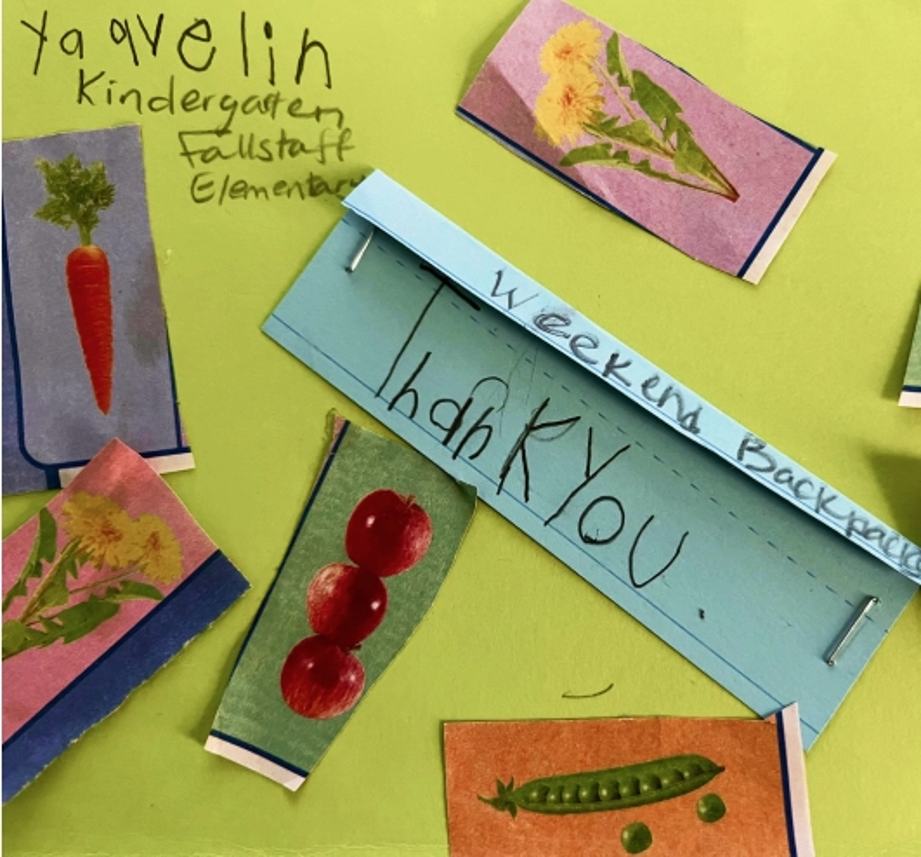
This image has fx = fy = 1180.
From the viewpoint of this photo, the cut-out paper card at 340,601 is 20 cm away.
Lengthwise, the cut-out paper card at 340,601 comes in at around 6 cm.
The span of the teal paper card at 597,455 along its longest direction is 11 cm.
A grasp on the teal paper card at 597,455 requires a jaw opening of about 3 cm.
